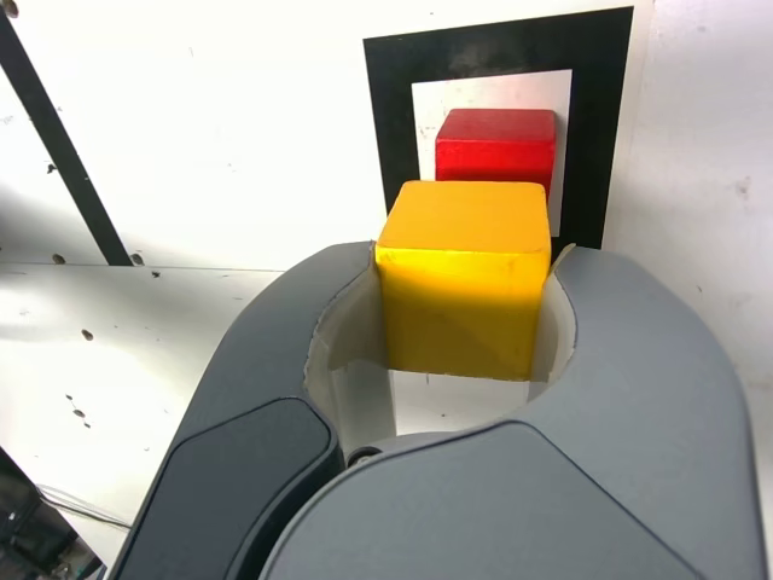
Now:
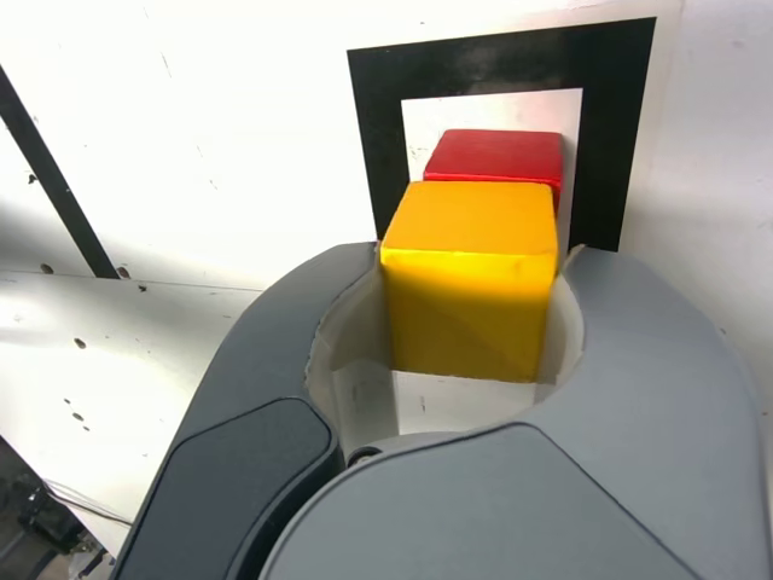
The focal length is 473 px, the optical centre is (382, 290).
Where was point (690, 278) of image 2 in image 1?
[669, 240]
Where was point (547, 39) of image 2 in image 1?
[541, 26]
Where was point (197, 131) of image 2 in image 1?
[218, 117]
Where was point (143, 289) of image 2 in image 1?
[156, 275]
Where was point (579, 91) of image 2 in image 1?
[569, 72]
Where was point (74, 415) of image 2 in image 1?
[75, 411]
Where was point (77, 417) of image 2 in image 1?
[79, 414]
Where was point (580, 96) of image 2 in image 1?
[570, 76]
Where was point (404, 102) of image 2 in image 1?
[414, 85]
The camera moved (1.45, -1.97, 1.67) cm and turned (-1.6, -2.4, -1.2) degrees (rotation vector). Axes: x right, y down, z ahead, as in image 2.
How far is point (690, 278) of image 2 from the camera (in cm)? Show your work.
Match in image 1: (669, 240)
Lens distortion: small
Corrected for the turn = (669, 240) rotated by (1.6, 2.4, 1.2) degrees = (699, 231)
Disparity in y = 231 - 278 = -47 px
Pixels from centre = 231 - 290 = -59 px
Depth = (focal length · move down - pixels from centre · move ahead) / disparity = (473 · (-1.97) - (-59) · 1.67) / (-47) = (-931.81 - (-98.53)) / (-47) = -833.28 / (-47) = 17.7 cm
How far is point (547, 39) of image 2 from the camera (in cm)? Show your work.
Match in image 1: (541, 26)
Lens distortion: small
Corrected for the turn = (541, 26) rotated by (1.6, 2.4, 1.2) degrees = (572, 8)
Disparity in y = 8 - 39 = -31 px
Pixels from centre = 8 - 290 = -282 px
Depth = (focal length · move down - pixels from centre · move ahead) / disparity = (473 · (-1.97) - (-282) · 1.67) / (-31) = (-931.81 - (-470.94)) / (-31) = -460.87 / (-31) = 14.9 cm
